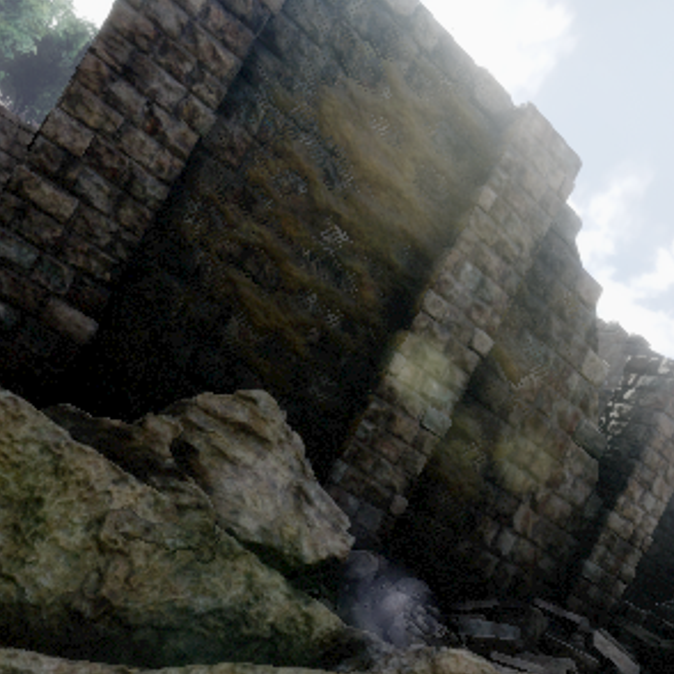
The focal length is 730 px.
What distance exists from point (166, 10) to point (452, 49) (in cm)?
386

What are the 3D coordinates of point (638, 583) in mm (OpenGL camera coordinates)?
(9105, -7380, -20393)

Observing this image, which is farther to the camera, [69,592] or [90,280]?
[90,280]

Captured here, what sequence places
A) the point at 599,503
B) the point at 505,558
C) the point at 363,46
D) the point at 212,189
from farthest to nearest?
the point at 599,503, the point at 505,558, the point at 363,46, the point at 212,189

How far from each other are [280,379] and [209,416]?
7.85 feet

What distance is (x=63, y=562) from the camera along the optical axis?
6.01 metres

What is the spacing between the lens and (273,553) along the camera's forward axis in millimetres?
6871

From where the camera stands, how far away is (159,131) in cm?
873

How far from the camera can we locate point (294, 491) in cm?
732

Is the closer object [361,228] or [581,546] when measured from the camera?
[361,228]

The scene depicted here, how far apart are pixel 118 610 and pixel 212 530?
1.05 m

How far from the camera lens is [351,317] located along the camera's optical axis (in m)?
10.1

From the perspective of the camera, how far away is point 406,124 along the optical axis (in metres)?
10.3

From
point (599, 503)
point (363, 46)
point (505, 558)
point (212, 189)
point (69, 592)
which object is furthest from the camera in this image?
point (599, 503)

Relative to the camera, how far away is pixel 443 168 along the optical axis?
1058 centimetres

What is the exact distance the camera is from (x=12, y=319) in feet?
26.6

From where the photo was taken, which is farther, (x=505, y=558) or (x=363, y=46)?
(x=505, y=558)

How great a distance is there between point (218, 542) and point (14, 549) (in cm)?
166

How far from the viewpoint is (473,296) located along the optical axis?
10.6 m

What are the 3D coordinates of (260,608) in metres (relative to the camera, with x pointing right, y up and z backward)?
(-0.70, -2.49, -6.46)

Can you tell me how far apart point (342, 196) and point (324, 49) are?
1.69 m

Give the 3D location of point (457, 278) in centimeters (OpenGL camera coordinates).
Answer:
(172, 75, -1042)

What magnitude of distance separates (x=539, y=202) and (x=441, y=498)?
15.0ft
